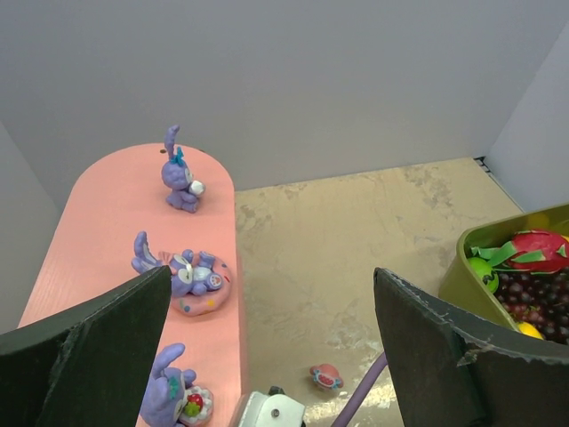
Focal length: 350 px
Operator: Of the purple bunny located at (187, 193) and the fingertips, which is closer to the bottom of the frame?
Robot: the fingertips
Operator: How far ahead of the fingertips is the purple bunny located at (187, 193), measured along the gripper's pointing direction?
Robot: roughly 18.3 cm
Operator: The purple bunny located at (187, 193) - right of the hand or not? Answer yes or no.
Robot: no
